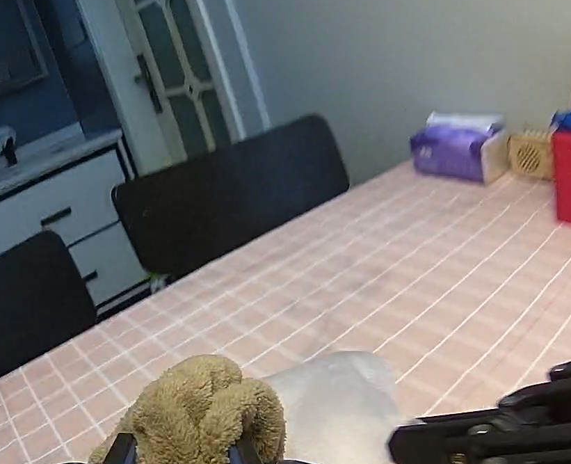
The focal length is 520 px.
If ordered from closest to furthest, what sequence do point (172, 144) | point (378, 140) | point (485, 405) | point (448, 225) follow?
point (485, 405) → point (448, 225) → point (378, 140) → point (172, 144)

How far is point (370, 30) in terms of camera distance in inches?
38.10

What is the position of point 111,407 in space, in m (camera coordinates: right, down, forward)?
(-0.171, 0.172, 0.474)

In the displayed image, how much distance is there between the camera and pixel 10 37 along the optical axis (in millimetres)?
2093

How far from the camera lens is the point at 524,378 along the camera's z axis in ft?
1.296

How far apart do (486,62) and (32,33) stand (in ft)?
6.717

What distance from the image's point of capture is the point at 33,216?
5.955 ft

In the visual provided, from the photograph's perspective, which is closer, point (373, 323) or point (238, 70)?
point (373, 323)

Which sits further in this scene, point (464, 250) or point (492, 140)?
point (492, 140)

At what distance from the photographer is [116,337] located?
595mm

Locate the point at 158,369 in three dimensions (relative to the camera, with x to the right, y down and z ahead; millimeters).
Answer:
(-132, 142, 519)

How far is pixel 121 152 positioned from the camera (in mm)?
2012

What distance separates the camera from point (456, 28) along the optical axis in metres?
0.822

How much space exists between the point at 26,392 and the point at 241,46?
100.9 centimetres

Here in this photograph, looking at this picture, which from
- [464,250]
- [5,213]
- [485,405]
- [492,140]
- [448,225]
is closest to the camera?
[485,405]

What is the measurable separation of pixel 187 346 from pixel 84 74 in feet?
6.125

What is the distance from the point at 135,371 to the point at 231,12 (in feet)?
3.275

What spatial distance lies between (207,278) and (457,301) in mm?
333

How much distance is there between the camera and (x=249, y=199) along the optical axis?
85.1 centimetres

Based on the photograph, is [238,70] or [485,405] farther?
[238,70]

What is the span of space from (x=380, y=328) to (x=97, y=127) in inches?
80.42

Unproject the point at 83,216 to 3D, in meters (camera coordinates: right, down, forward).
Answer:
(-0.781, -0.078, 1.937)

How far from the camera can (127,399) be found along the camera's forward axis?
1.576 feet
